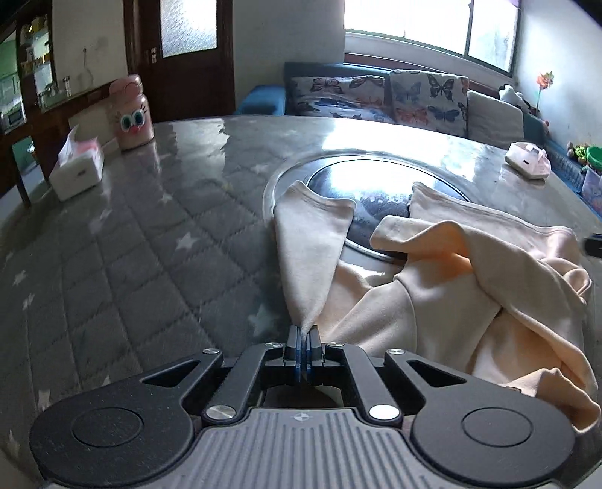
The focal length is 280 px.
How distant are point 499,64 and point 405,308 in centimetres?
347.7

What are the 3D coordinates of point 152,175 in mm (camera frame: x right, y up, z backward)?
(-223, 133, -360)

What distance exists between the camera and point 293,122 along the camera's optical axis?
0.529 meters

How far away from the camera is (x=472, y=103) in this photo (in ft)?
5.001

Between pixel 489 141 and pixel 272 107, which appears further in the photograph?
pixel 489 141

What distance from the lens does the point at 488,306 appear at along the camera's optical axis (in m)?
0.175

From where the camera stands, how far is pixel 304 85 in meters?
1.521

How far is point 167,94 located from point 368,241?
93.75 inches

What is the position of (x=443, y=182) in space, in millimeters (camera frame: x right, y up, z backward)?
(211, 121, -366)

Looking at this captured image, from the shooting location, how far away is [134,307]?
0.195 meters

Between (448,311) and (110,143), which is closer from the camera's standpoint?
(448,311)

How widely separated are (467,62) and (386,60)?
107.0cm

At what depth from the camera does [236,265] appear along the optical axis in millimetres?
233

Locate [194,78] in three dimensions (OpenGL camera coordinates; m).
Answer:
(-0.847, 1.461, -1.728)

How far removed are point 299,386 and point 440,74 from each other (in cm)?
210.8

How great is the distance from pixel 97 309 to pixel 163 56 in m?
2.491

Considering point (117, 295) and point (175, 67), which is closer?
point (117, 295)

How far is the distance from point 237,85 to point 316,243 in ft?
6.434

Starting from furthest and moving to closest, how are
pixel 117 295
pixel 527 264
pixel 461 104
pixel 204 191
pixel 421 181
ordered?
1. pixel 461 104
2. pixel 421 181
3. pixel 204 191
4. pixel 117 295
5. pixel 527 264

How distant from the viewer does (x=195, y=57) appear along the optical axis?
1616mm

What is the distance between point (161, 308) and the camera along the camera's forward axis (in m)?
0.197

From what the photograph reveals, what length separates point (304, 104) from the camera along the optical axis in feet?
4.951

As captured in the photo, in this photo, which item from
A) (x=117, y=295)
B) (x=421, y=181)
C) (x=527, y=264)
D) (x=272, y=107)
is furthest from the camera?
(x=272, y=107)
